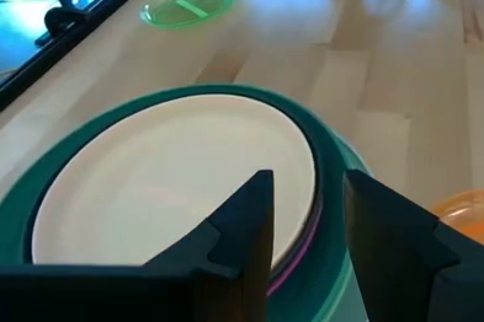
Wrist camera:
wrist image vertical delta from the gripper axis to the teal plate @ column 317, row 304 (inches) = down 3.8
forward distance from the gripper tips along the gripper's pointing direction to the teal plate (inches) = 2.1
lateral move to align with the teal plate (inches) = right 0.5
